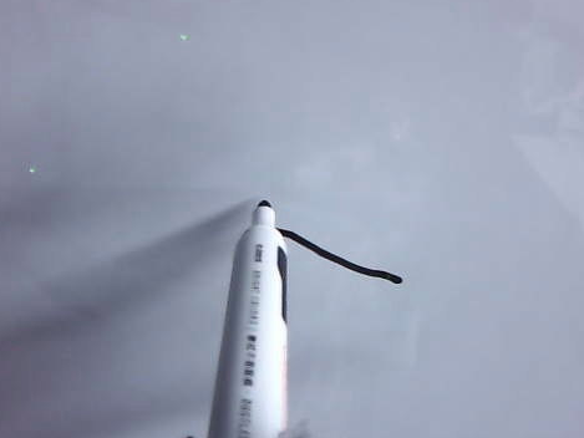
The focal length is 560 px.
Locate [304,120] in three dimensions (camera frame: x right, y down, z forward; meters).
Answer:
(0.004, -0.032, 0.186)

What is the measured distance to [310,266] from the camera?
0.205 metres

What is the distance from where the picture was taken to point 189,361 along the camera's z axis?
9.07 inches

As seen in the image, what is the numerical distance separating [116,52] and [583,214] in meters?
0.161

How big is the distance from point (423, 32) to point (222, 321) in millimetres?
127

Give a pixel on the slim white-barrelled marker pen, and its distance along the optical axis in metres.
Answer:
[250, 355], 0.119 metres

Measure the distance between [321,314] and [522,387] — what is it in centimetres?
7.9

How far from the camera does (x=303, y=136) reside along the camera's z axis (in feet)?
0.616

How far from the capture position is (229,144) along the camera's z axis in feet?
0.632

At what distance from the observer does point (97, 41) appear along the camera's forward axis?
18.6cm

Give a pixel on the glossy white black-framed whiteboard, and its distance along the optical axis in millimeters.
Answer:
(514,407), 214 millimeters

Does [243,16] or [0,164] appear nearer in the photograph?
[243,16]

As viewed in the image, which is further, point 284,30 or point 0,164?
point 0,164

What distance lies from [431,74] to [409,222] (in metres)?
0.049

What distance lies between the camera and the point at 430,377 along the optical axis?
0.703 ft

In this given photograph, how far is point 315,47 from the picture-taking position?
0.177 metres

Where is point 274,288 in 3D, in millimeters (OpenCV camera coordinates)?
(-4, 17, 139)

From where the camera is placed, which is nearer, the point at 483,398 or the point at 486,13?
the point at 486,13

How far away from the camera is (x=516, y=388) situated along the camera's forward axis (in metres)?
0.211

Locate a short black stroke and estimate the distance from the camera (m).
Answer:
[341, 261], 0.202 m
